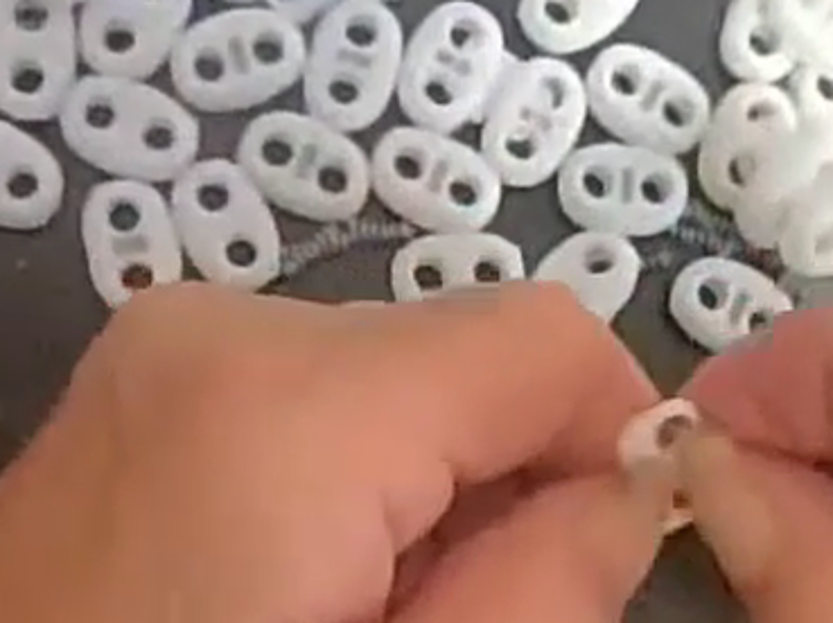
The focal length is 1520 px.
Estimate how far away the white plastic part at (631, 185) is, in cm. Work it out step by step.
Endpoints: (556, 191), (688, 191)
True size: about 2.3 cm
Size in pixels = 688 - 556 = 132 px
Depth = focal length * true size / size in pixels = 1520 * 2.3 / 132 = 26.5 cm
